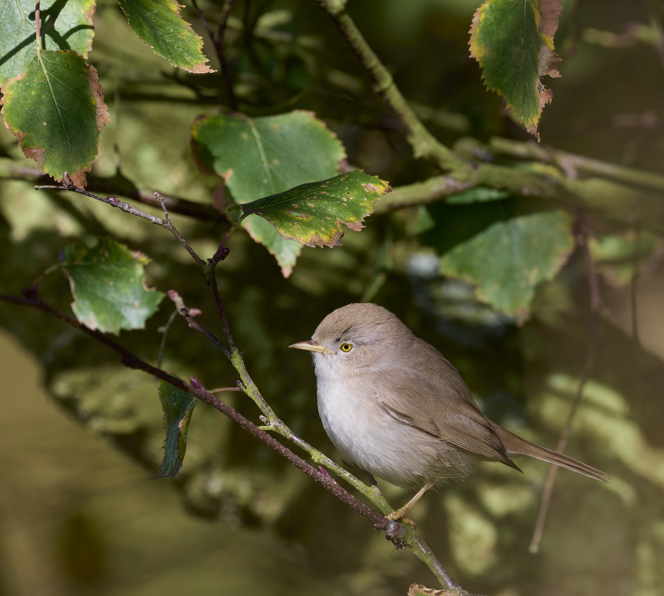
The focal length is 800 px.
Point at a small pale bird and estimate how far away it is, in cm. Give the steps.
Pixel: (406, 407)
Edges: (297, 343), (605, 478)
Apparent size = sqrt((605 - 297)^2 + (478 - 343)^2) = 336 px
True size: about 11.4 cm
Distance from the camera = focal length * true size / apparent size = 800 * 11.4 / 336 = 27.1 cm
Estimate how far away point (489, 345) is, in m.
0.382
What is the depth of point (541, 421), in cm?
38.3
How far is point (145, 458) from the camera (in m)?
0.367
